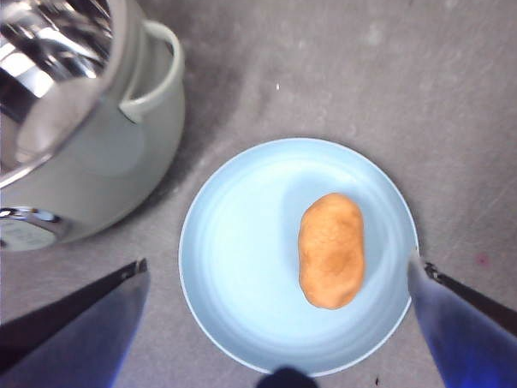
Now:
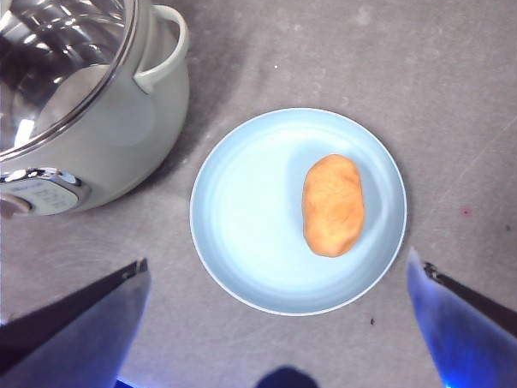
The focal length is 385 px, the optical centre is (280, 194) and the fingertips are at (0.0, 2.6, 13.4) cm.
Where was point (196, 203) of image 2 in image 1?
[186, 241]
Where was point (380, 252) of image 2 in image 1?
[387, 306]
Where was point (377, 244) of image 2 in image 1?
[384, 296]
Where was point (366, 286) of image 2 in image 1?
[372, 345]
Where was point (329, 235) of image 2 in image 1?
[324, 287]
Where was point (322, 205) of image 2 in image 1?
[315, 254]
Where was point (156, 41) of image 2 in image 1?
[146, 64]
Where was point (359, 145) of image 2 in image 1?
[365, 181]
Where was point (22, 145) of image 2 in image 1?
out of view
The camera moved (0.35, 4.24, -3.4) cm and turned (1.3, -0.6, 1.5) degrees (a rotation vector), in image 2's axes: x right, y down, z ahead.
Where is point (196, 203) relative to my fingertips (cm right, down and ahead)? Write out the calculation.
In image 1: (186, 241)
Lens distortion: small
Without the rotation = (186, 241) rotated by (-1.3, 0.6, -1.5) degrees = (191, 252)
Disparity in y = 252 - 203 = 49 px
Pixels from centre = 252 - 194 = 58 px
Depth = (focal length * move down - pixels from centre * move ahead) / disparity = (385 * 4.24 - 58 * (-3.4)) / 49 = (1632.4 - (-197.2)) / 49 = 1829.6 / 49 = 37.3 cm
Right of the camera = (x - centre x) * depth / focal length = (196 - 280) * 37.3 / 385 = -8.1 cm
Down from the camera = (y - centre y) * depth / focal length = (203 - 194) * 37.3 / 385 = 0.9 cm
From the fingertips = (right, down, depth) - fingertips = (-8.1, 0.9, 37.3) - (0.0, 2.6, 13.4) = (-8.1, -1.7, 23.9) cm
Between the fingers? no
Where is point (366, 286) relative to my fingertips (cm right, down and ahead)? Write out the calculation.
In image 1: (372, 345)
Lens distortion: small
Without the rotation = (372, 345) rotated by (-1.3, 0.6, -1.5) degrees = (381, 353)
Disparity in y = 353 - 286 = 67 px
Pixels from centre = 353 - 194 = 159 px
Depth = (focal length * move down - pixels from centre * move ahead) / disparity = (385 * 4.24 - 159 * (-3.4)) / 67 = (1632.4 - (-540.6)) / 67 = 2173 / 67 = 32.4 cm
Right of the camera = (x - centre x) * depth / focal length = (366 - 280) * 32.4 / 385 = 7.2 cm
Down from the camera = (y - centre y) * depth / focal length = (286 - 194) * 32.4 / 385 = 7.7 cm
From the fingertips = (right, down, depth) - fingertips = (7.2, 7.7, 32.4) - (0.0, 2.6, 13.4) = (7.2, 5.1, 19.0) cm
Between the fingers? no
